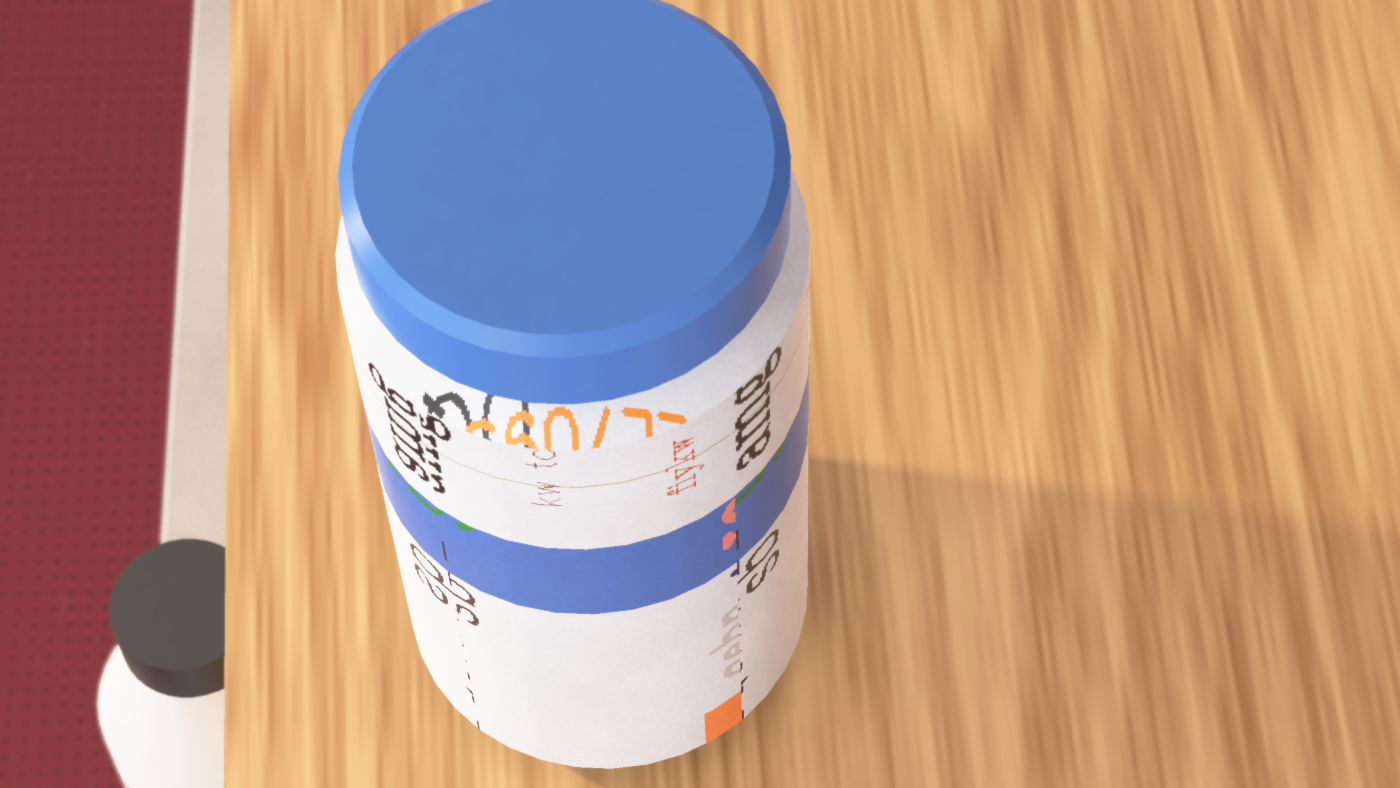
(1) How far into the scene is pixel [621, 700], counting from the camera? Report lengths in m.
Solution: Roughly 0.466 meters
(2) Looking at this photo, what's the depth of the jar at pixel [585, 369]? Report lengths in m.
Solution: Roughly 0.393 meters
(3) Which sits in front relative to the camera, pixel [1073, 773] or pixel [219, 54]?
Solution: Pixel [1073, 773]
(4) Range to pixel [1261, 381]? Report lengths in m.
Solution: Roughly 0.525 meters
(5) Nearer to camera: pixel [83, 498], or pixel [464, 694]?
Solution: Pixel [464, 694]
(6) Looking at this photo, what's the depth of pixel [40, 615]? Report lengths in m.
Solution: Roughly 1.826 meters
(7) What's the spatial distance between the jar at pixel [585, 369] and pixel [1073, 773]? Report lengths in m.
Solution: Roughly 0.134 meters
